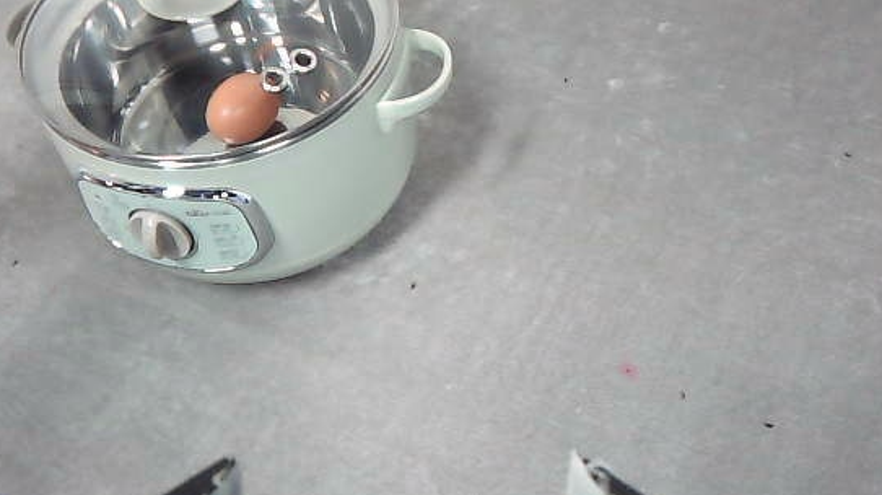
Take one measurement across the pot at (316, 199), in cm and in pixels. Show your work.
Actual span ≈ 22.4 cm
Opposite edges: (39, 114), (417, 114)
Span in pixels = 417 - 39 = 378 px
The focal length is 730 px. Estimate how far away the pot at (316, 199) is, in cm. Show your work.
Distance from the camera = focal length * actual span / span in pixels = 730 * 22.4 / 378 = 43.3 cm
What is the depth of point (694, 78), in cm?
60.1
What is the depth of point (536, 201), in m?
0.549
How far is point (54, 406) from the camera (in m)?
0.485
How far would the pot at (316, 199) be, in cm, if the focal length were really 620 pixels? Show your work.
Distance from the camera = focal length * actual span / span in pixels = 620 * 22.4 / 378 = 36.7 cm
